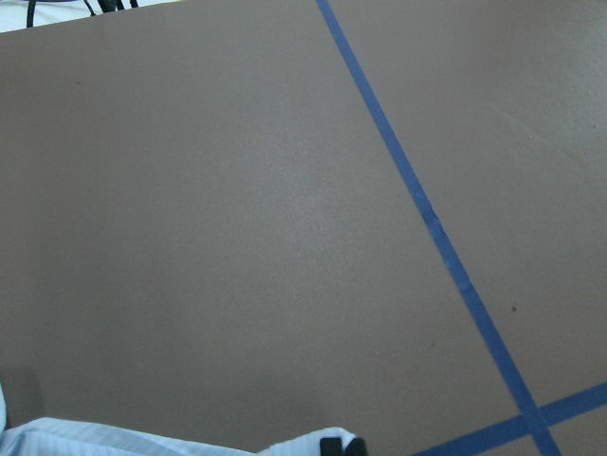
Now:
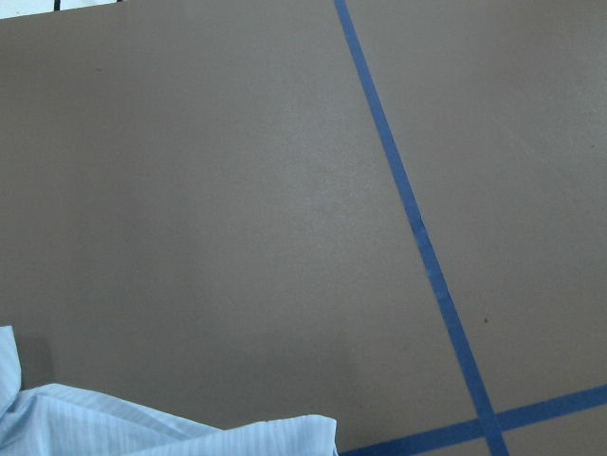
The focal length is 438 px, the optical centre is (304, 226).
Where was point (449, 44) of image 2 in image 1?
[437, 38]
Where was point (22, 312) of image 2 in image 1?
[4, 340]
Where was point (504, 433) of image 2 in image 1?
[550, 428]
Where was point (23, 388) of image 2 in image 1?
[8, 426]
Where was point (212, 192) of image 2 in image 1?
[209, 197]
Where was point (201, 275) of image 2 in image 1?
[203, 284]
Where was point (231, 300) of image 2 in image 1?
[239, 309]
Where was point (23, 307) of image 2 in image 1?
[5, 335]
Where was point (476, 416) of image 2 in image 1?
[518, 412]
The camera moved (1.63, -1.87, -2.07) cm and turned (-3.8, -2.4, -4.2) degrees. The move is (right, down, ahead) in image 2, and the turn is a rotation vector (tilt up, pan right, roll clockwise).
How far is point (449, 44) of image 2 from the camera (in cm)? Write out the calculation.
Match in image 1: (437, 38)
Lens distortion: small
Corrected for the turn = (437, 38) rotated by (3.8, 2.4, 4.2) degrees = (477, 11)
Parallax in y = 11 - 44 = -33 px
Pixels from centre = 11 - 226 = -215 px
Depth = (focal length * move down - pixels from centre * move ahead) / parallax = (438 * (-1.87) - (-215) * (-2.07)) / (-33) = (-819.06 - 445.05) / (-33) = -1264.11 / (-33) = 38.3 cm
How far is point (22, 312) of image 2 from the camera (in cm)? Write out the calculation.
Match in image 1: (4, 340)
Lens distortion: small
Corrected for the turn = (4, 340) rotated by (3.8, 2.4, 4.2) degrees = (28, 286)
Parallax in y = 286 - 312 = -26 px
Pixels from centre = 286 - 226 = 60 px
Depth = (focal length * move down - pixels from centre * move ahead) / parallax = (438 * (-1.87) - 60 * (-2.07)) / (-26) = (-819.06 - (-124.2)) / (-26) = -694.86 / (-26) = 26.7 cm
